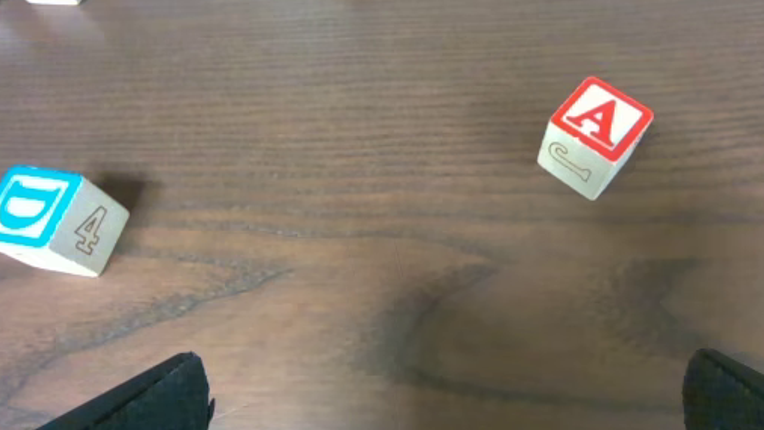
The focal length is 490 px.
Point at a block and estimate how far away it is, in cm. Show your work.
Position in the image: (52, 221)
Edge pixels: (31, 264), (71, 174)
Apparent size = √((71 − 31)² + (264 − 174)²) = 98 px
Physical size ≈ 3.6 cm
Distance = focal length × physical size / apparent size = 490 × 3.6 / 98 = 18.0 cm
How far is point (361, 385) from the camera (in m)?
0.172
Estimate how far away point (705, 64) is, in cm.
23.2
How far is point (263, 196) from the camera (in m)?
0.205
